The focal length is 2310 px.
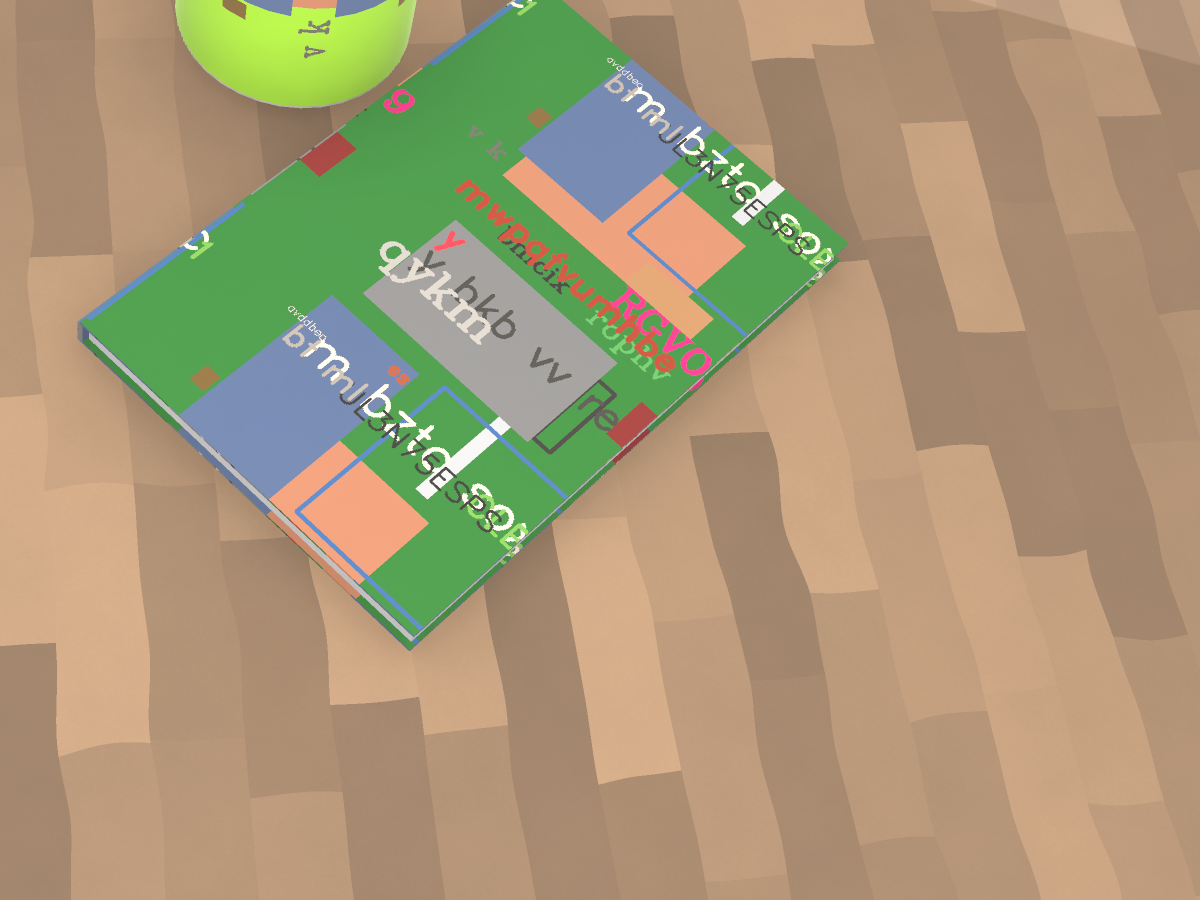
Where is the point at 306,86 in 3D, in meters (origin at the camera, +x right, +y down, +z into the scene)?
(-0.090, -0.111, 0.705)

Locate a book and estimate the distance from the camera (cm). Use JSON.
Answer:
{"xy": [463, 308], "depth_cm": 68.4}

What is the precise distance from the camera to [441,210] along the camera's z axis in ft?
2.29

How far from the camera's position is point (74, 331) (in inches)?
26.27

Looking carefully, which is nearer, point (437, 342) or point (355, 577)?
point (355, 577)

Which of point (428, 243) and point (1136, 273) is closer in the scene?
point (428, 243)

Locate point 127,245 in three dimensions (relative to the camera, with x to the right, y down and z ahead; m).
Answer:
(-0.140, -0.060, 0.684)

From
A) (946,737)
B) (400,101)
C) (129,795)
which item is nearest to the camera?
(129,795)

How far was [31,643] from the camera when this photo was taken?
0.62 m

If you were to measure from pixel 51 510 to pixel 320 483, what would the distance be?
7.4 cm

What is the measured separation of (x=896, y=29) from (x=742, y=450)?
0.586 ft

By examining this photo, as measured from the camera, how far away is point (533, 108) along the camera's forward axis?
2.375ft

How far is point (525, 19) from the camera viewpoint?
740mm

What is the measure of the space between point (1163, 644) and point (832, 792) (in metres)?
0.12

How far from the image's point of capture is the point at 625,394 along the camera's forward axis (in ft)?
2.23

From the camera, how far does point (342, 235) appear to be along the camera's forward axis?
688mm

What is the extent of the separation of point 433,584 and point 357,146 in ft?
0.48

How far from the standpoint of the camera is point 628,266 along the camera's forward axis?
0.70 metres
